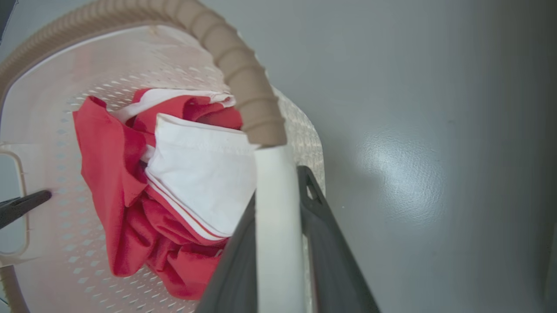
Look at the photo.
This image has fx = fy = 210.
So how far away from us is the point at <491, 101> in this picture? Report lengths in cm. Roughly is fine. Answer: 21 centimetres
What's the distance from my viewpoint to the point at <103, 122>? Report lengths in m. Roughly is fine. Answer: 0.16 metres
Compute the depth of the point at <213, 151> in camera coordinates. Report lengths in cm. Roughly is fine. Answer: 15 centimetres
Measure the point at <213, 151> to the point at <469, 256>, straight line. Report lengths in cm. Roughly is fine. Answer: 28 centimetres
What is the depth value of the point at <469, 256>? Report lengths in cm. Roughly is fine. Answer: 22 centimetres
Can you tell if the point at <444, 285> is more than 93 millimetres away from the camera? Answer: yes
